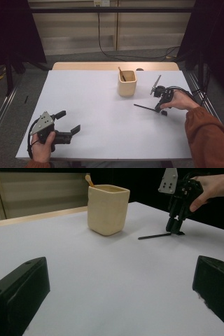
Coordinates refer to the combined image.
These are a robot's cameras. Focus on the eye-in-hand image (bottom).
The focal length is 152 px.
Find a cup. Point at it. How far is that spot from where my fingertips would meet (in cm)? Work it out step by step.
Where the fingertips would meet: pixel (119, 260), depth ≈ 11.2 cm
Cup: pixel (108, 210), depth ≈ 34.7 cm
Forward = object depth - fingertip depth = 34.7 - 11.2 = 23.5 cm
Right of the fingertips ≈ -0.4 cm
Down from the fingertips ≈ -10.2 cm
Total distance = sqrt(forward^2 + right^2 + down^2) = sqrt(23.5^2 + (-0.4)^2 + (-10.2)^2) = 25.6 cm
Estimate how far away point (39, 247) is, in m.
0.319
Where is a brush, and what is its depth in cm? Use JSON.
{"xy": [155, 236], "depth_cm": 41.6}
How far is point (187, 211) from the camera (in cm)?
38.6
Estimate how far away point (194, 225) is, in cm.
52.7
